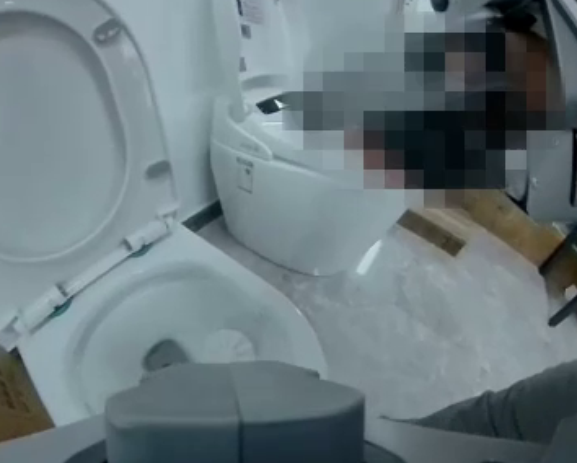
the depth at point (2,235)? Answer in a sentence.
From the viewpoint of this photo, point (2,235) is 17.1 centimetres away.
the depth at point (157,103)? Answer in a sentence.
From the viewpoint of this photo, point (157,103) is 30.8 centimetres away.
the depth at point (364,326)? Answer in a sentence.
From the viewpoint of this photo, point (364,326) is 79.3 centimetres away.
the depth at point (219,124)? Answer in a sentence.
From the viewpoint of this photo, point (219,124) is 72.1 centimetres away.
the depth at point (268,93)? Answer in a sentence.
From the viewpoint of this photo, point (268,93) is 74.8 centimetres away.
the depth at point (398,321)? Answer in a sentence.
From the viewpoint of this photo, point (398,321) is 83.0 centimetres away.
